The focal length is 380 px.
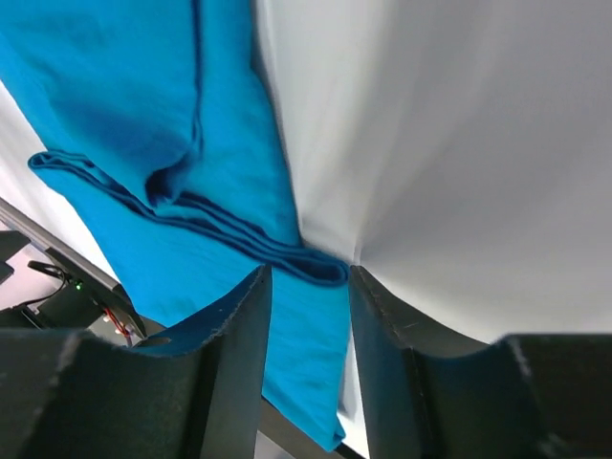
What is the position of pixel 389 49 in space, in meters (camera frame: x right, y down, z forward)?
(0.026, -0.057, 0.107)

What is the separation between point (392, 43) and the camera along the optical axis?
10.5 centimetres

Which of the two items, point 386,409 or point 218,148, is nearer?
point 386,409

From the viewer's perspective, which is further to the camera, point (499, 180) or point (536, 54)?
point (499, 180)

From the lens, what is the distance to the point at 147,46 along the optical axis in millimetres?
137

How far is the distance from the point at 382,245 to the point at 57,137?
21.8 centimetres

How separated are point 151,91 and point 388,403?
14.4 centimetres

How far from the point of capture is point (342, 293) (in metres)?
0.174

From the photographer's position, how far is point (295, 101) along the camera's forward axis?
5.37 inches

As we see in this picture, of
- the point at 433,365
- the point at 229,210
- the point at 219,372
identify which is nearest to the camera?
the point at 433,365

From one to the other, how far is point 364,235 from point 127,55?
0.385 ft

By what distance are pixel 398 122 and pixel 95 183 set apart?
20.5 centimetres

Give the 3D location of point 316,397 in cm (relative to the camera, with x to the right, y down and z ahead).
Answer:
(1.1, 9.8, 24.8)

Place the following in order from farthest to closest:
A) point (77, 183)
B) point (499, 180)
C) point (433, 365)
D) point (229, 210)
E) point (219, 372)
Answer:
1. point (77, 183)
2. point (229, 210)
3. point (499, 180)
4. point (219, 372)
5. point (433, 365)

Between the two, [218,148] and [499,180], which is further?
[218,148]

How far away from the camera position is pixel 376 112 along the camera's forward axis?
12.1cm

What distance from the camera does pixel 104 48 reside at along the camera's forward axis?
0.151m

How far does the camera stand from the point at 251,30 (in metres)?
0.128

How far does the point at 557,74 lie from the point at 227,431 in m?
0.115

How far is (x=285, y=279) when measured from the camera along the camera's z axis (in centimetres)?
19.0

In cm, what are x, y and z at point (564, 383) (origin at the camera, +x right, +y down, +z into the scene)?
(2.4, 1.2, 3.3)

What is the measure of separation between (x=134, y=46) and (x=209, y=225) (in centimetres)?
8.9

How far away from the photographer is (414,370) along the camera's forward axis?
63mm
